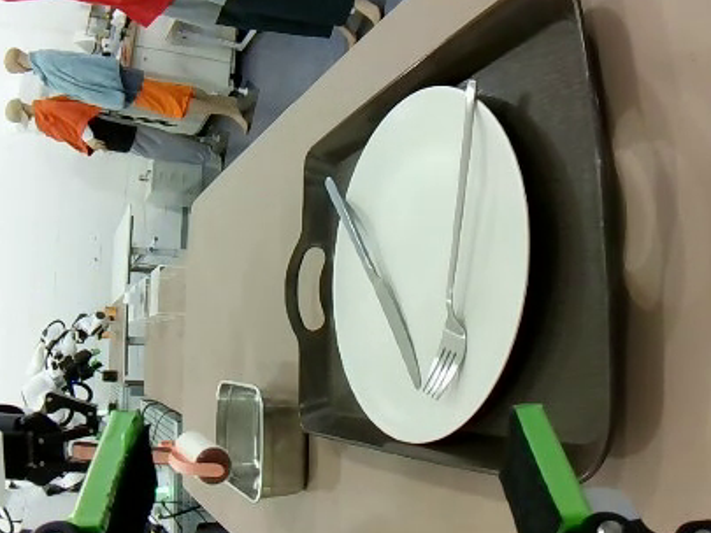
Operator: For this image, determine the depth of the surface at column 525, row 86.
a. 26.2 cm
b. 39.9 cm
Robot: b
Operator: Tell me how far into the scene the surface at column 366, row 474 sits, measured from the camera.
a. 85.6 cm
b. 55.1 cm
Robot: b
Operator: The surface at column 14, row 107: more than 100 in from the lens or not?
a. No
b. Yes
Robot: b
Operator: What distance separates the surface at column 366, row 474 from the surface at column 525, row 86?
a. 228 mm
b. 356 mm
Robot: b
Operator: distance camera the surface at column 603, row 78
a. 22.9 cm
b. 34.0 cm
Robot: b
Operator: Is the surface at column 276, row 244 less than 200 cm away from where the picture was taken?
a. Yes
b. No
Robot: a
